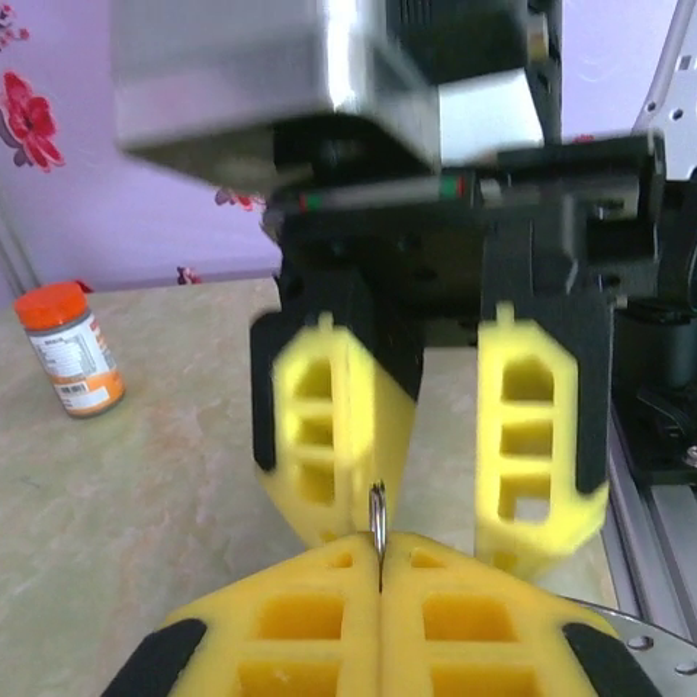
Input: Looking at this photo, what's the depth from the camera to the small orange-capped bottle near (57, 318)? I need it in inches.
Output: Approximately 17.8 in
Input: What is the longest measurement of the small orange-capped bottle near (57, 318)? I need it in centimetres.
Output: Approximately 11.5 cm
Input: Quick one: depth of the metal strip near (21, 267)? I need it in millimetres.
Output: Approximately 808 mm
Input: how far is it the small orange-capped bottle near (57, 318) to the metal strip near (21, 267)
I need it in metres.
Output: Approximately 0.445 m
